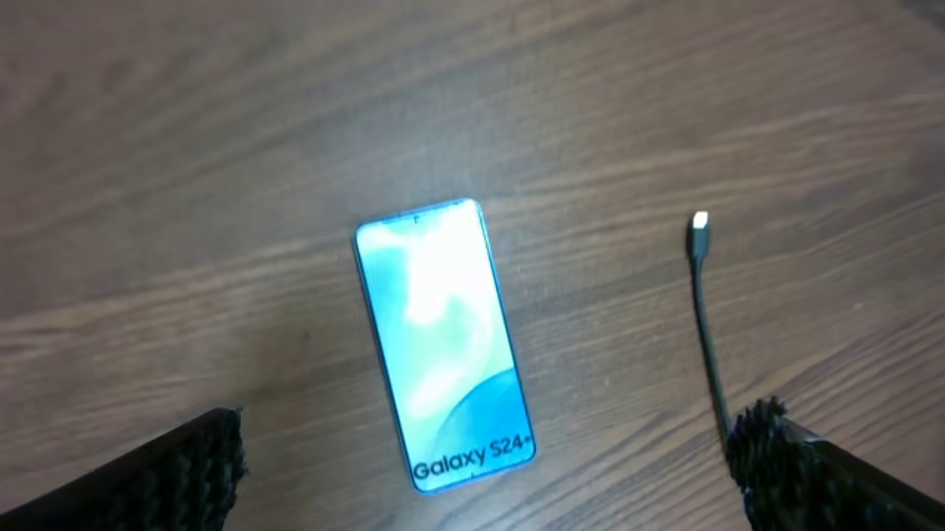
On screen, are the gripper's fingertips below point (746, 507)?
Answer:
No.
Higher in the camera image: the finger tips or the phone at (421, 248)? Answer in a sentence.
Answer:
The phone at (421, 248) is higher in the camera image.
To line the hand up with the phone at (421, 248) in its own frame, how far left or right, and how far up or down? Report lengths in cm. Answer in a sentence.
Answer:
Aligning the claw with the phone at (421, 248) in the gripper frame takes 3.0 cm left and 4.1 cm down.
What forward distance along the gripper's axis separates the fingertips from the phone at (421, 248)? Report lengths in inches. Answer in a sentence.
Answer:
To be level with the phone at (421, 248), the gripper must still advance 7.2 in.
